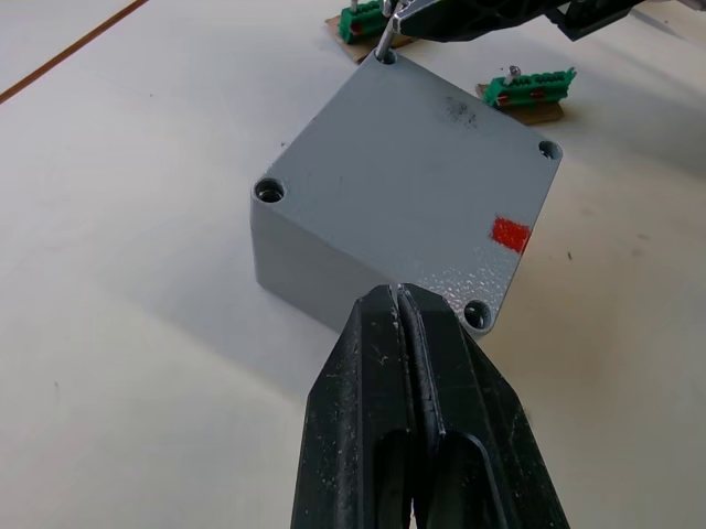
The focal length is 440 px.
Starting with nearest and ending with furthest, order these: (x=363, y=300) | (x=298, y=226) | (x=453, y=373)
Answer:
(x=453, y=373), (x=363, y=300), (x=298, y=226)

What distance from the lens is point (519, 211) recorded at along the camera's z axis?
127 millimetres

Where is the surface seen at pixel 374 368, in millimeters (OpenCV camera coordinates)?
(3, 16, 65)

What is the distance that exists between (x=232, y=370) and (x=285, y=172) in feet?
0.22

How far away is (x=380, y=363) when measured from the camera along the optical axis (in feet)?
0.22

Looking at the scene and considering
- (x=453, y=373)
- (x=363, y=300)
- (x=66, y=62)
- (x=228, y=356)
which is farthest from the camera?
(x=66, y=62)

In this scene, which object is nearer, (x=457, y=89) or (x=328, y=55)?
(x=457, y=89)

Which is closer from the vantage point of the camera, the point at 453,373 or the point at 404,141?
the point at 453,373

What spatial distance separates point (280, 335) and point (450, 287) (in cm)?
6.6

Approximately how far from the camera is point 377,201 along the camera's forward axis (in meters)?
0.12

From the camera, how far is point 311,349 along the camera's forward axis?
5.97 inches

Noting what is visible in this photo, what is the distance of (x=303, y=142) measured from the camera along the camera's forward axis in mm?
122

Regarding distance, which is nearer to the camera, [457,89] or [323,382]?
[323,382]

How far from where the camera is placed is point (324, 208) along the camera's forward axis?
4.51 inches

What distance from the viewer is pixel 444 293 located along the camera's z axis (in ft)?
0.36

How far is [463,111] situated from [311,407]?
112 millimetres

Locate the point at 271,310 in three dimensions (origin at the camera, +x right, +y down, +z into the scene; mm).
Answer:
(-29, 16, 154)

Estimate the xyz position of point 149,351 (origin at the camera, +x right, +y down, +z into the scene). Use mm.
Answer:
(-65, 28, 139)

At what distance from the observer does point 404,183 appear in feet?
0.41

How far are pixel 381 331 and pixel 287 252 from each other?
6.0 centimetres

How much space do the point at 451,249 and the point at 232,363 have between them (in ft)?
0.26

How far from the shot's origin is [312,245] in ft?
0.38

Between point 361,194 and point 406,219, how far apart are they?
0.01 m
